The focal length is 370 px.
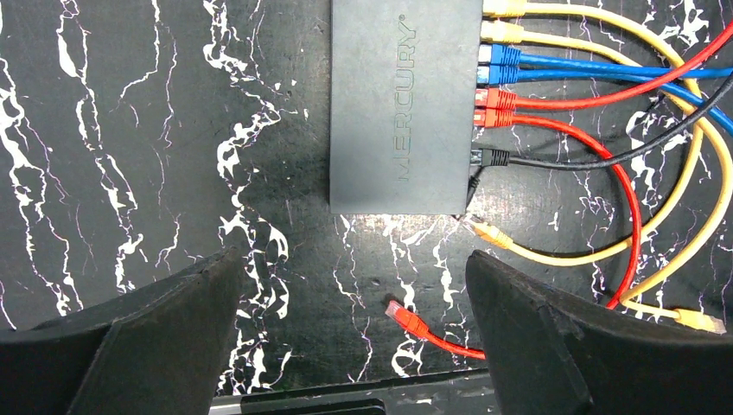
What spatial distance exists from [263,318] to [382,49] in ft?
0.74

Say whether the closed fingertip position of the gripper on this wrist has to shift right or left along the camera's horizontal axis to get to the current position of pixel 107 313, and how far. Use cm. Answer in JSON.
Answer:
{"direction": "left", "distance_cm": 5.4}

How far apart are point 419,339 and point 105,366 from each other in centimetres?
28.6

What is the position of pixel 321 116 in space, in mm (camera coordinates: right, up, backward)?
(-28, 70, -276)

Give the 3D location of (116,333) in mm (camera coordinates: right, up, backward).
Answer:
(-47, -24, -72)

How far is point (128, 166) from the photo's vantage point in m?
0.28

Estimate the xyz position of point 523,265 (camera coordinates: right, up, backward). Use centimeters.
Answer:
(13.8, -4.6, -31.4)

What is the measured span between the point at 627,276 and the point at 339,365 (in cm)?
25.5

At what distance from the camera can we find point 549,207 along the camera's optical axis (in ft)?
1.00

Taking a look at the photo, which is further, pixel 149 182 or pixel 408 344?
pixel 408 344

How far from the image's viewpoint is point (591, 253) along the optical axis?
0.32 meters

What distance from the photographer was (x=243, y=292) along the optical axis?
0.30 meters

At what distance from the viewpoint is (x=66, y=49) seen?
0.26 metres

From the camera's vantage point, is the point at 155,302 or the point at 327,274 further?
the point at 327,274

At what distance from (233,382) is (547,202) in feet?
1.00

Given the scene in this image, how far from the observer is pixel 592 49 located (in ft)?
0.90

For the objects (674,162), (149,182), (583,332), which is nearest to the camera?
(583,332)

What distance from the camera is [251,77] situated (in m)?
0.27

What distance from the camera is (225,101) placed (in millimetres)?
269

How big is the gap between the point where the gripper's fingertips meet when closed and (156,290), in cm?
7.3

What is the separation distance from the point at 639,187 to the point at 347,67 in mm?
258

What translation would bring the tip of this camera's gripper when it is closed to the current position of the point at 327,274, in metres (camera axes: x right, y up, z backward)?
(-0.024, -0.034, -0.155)

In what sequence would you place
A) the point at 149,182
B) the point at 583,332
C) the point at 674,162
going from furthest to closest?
the point at 674,162, the point at 149,182, the point at 583,332

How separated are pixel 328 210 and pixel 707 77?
0.30m

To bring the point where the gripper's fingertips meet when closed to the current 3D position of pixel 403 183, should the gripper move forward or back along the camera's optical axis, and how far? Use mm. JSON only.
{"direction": "forward", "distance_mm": 117}

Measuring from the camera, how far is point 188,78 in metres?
0.26

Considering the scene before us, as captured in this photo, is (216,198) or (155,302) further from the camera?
(216,198)
